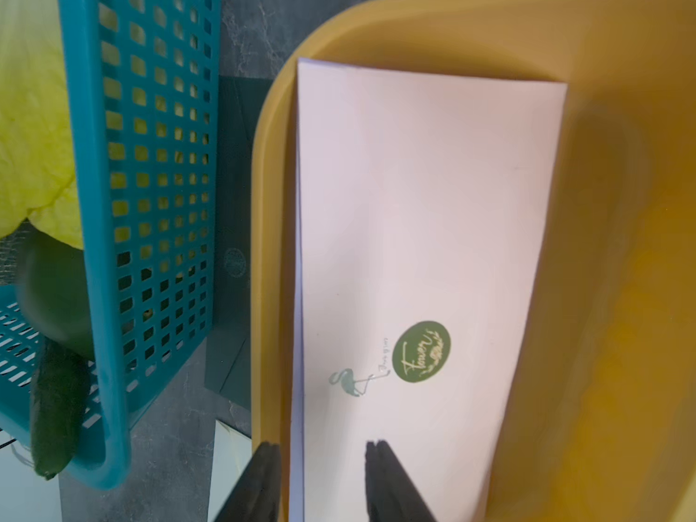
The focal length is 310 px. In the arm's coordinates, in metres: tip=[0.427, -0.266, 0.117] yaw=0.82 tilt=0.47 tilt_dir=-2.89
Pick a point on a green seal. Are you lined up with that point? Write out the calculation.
Green seal: pixel (422, 347)
Going straight down, the gripper lands at: (364, 373)
Error right in the image ~ 0.022 m
Error up in the image ~ 0.007 m
Image right, in the arm's axes = (cos(yaw), sin(yaw)) = (cos(0.82), sin(0.82)) = (0.682, 0.731)
Image up, in the arm's axes = (-sin(yaw), cos(yaw)) = (-0.731, 0.682)
Move = error right * image right + error up * image up = 0.022 * (0.682, 0.731) + 0.007 * (-0.731, 0.682) = (0.010, 0.021) m
Target = tip + move = (0.427, -0.266) + (0.010, 0.021) = (0.437, -0.245) m
Distance to move = sqrt(0.010**2 + 0.021**2) = 0.023 m
Lined up (within 0.02 m)? 0.023 >= 0.02, so no
